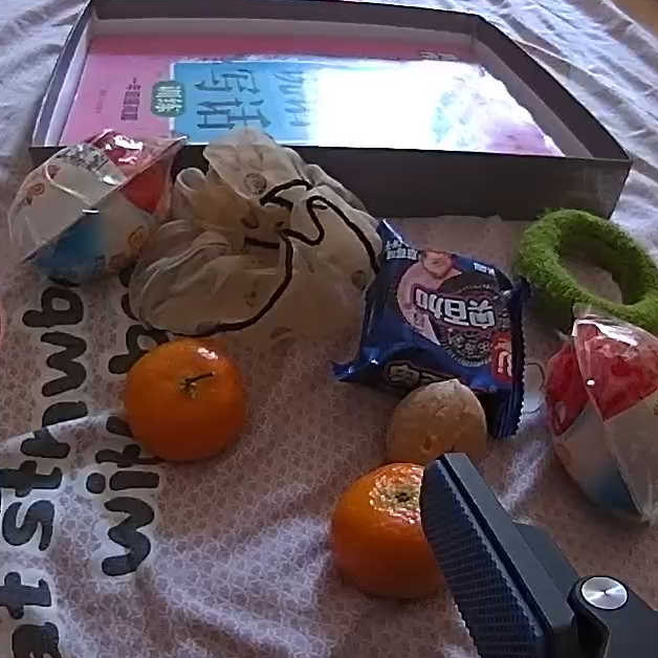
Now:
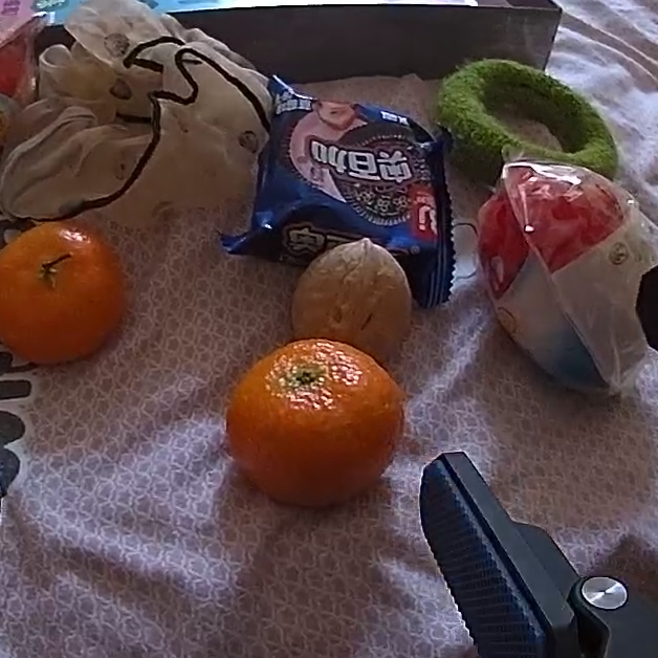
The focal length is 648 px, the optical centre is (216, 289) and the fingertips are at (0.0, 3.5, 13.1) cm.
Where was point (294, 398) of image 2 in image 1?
[393, 512]
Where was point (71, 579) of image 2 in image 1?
[191, 645]
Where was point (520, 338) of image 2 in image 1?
[571, 470]
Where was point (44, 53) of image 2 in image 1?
[181, 175]
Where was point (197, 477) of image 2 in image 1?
[300, 568]
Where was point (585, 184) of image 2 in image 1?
[639, 346]
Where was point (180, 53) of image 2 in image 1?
[311, 199]
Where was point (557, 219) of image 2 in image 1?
[614, 375]
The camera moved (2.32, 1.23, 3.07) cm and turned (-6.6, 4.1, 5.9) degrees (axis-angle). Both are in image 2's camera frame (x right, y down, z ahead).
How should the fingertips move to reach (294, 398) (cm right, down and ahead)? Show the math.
Same point in image 1: (393, 512)
Lens distortion: too large to triangulate
Estimated depth ~ 13.9 cm
Right of the camera = (x - centre x) * depth / focal length = (294 - 216) * 13.9 / 648 = 1.7 cm
Down from the camera = (y - centre y) * depth / focal length = (398 - 289) * 13.9 / 648 = 2.3 cm
Offset = (right, down, depth) - fingertips = (1.7, 2.3, 13.9) - (0.0, 3.5, 13.1) = (1.7, -1.2, 0.8) cm
Between the fingers? maybe
